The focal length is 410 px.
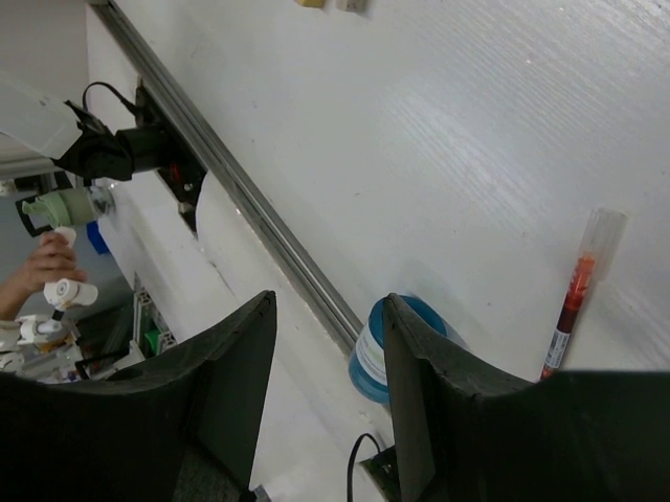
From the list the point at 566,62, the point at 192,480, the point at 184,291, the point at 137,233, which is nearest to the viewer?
the point at 192,480

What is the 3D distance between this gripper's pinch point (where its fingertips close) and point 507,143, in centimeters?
17.8

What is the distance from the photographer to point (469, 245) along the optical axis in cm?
30.3

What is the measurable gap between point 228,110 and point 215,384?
44.8 cm

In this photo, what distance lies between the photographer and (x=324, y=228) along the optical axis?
1.370ft

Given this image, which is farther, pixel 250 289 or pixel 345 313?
pixel 250 289

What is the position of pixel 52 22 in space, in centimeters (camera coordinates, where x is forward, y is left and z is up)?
(65.6, 47.0, 36.5)

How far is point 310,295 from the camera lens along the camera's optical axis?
474mm

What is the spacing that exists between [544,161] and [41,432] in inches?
10.46

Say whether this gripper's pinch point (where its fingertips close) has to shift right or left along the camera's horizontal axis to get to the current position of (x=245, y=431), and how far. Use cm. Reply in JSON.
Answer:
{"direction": "left", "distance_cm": 2.0}

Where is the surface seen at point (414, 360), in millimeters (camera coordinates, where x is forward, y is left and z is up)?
(85, -14, -23)

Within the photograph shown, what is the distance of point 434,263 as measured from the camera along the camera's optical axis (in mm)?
330

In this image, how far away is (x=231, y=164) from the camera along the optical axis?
19.99 inches

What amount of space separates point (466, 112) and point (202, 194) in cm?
41.1

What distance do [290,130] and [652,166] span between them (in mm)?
299

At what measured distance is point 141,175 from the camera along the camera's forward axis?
2.405 feet

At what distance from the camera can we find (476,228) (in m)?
0.294

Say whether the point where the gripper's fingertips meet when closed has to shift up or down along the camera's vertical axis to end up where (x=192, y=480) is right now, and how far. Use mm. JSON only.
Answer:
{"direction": "down", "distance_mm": 22}

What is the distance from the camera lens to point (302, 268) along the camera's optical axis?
468 mm

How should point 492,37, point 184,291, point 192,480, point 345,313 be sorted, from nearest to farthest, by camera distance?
point 192,480
point 492,37
point 345,313
point 184,291

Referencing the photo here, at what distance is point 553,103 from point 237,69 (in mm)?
329

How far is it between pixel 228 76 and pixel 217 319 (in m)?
0.402

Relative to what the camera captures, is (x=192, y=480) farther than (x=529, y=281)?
No

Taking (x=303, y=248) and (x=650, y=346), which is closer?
(x=650, y=346)

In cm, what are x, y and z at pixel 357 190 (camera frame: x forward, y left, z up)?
(36.7, -1.2, 5.1)

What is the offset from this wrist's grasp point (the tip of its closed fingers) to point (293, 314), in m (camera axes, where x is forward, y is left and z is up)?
(0.352, 0.056, -0.061)

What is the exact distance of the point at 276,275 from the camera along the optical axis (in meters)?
0.500
